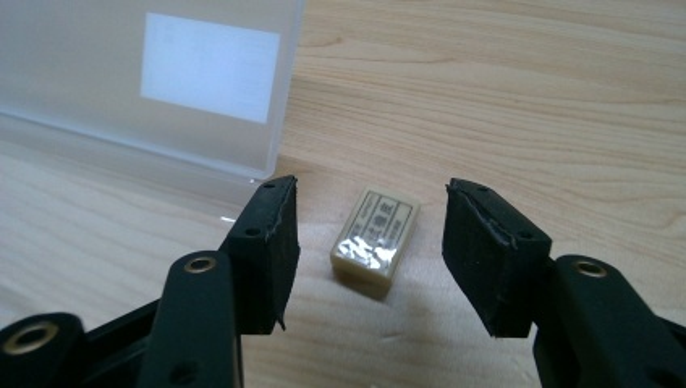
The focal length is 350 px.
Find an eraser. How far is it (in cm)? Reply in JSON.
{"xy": [374, 241], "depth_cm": 12.3}
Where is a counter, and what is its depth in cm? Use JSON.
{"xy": [526, 97], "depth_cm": 17.9}
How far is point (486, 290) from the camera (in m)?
0.078
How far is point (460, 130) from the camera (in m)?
0.168
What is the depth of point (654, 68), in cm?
18.9
